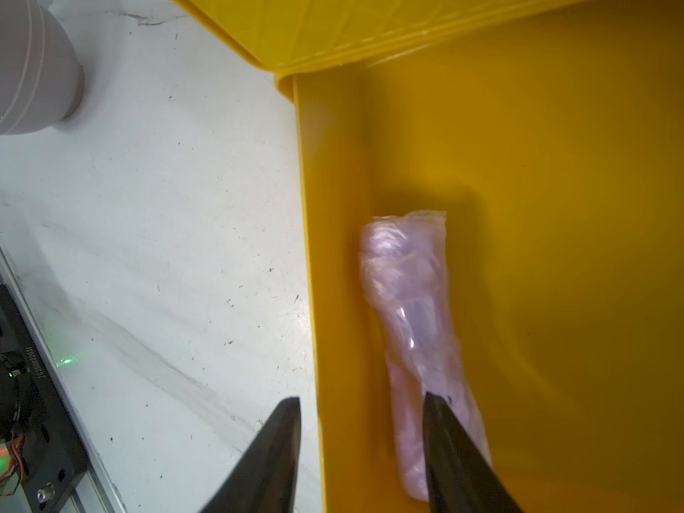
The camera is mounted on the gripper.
1. Quick check: fingertips to the pale ribbed cup seen at 6,53, along the approach axis, how far? Use mm.
The approach depth from the fingertips to the pale ribbed cup seen at 6,53 is about 182 mm.
2. how much do i slide the jaws over and up or down so they're lined up on the pale ribbed cup seen at 6,53
Use mm.
The lateral and vertical move bringing the gripper in line with the pale ribbed cup seen at 6,53 is 252 mm to the left and 103 mm up.
